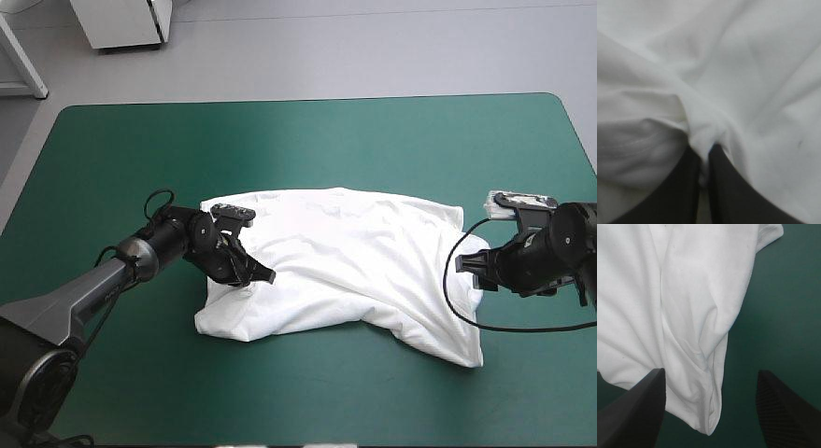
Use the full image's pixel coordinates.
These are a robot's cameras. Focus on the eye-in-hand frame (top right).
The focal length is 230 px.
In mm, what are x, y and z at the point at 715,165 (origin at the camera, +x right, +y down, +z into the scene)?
(3, 22, 94)

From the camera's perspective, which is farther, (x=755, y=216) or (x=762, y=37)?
(x=762, y=37)

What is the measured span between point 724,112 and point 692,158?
0.120 ft

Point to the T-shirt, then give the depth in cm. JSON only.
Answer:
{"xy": [765, 70], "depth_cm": 12.8}

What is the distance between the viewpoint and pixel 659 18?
11.8 centimetres

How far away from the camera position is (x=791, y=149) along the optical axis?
13.7 cm

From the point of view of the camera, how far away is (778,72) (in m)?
0.129

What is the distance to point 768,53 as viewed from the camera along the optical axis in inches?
4.99

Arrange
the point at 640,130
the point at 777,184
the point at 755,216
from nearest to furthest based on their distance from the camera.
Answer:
the point at 755,216 → the point at 640,130 → the point at 777,184

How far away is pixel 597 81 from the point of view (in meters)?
0.107

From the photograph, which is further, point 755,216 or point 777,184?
point 777,184

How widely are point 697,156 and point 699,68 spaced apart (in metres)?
0.046

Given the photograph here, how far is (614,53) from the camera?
10.6 cm

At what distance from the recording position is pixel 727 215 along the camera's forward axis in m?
0.063

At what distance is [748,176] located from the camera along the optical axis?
0.436 ft

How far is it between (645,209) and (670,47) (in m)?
0.080

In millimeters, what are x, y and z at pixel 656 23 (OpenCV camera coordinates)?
(-27, -46, 118)

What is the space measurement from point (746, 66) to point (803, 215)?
98 millimetres
